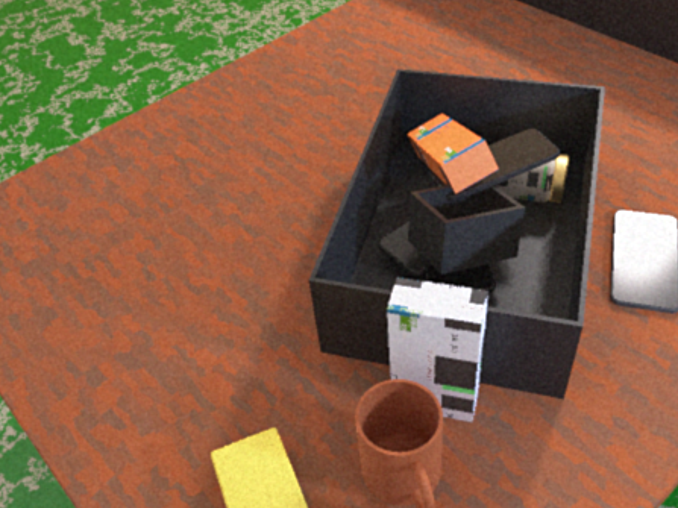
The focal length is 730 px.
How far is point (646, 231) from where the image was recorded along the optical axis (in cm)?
88.3

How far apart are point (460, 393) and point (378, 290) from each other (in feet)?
0.41

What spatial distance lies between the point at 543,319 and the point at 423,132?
330 millimetres

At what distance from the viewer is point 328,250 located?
2.488ft

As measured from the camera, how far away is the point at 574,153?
38.53 inches

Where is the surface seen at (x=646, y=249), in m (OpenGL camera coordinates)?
(0.361, 0.005, -0.863)

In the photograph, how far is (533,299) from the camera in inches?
32.74

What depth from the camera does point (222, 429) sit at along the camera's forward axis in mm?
750

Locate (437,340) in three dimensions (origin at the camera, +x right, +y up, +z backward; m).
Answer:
(0.088, -0.077, -0.651)

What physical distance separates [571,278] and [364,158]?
27.6 cm

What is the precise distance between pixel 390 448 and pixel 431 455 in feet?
0.30

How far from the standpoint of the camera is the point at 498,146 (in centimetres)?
88.7

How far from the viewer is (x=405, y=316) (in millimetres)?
638

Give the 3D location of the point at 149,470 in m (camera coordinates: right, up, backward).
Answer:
(-0.189, -0.216, -0.725)

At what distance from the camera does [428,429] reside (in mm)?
695

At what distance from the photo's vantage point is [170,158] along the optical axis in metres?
1.07
